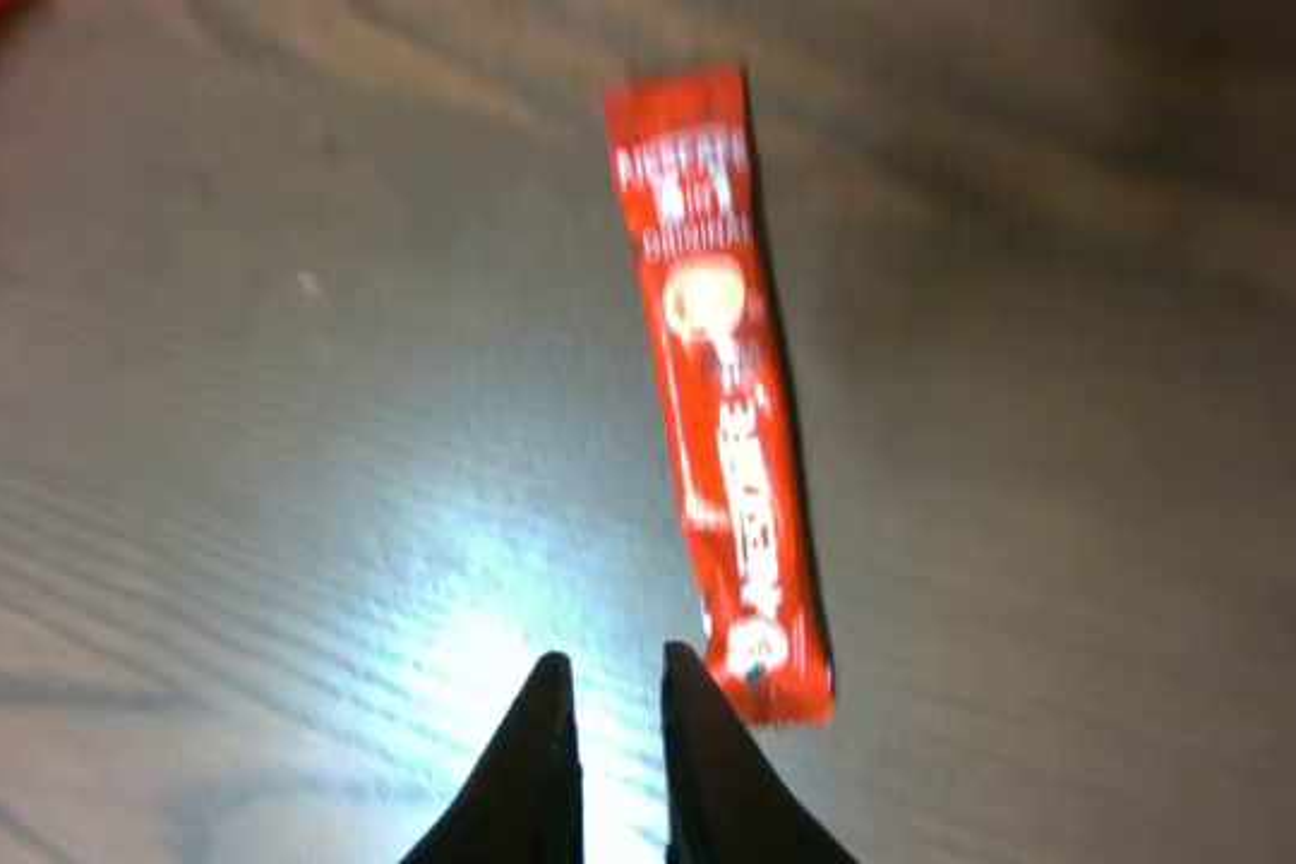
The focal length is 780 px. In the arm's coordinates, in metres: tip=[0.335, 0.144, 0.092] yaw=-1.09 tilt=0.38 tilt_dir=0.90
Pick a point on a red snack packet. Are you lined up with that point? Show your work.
Red snack packet: pixel (678, 118)
Spot straight below the gripper: (666, 533)
Offset right in the picture ≈ 0.002 m
Offset up in the picture ≈ 0.101 m
Picture right, in the arm's axes = (cos(yaw), sin(yaw)) = (cos(-1.09), sin(-1.09)) = (0.462, -0.887)
Picture up, in the arm's axes = (-sin(yaw), cos(yaw)) = (0.887, 0.462)
Move = offset right × picture right + offset up × picture up = 0.002 × (0.462, -0.887) + 0.101 × (0.887, 0.462) = (0.091, 0.045) m
Target = tip + move = (0.335, 0.144) + (0.091, 0.045) = (0.426, 0.189) m
Length of the move = √(0.091² + 0.045²) = 0.102 m
Lined up (within 0.02 m)? 0.102 ≥ 0.02, so no
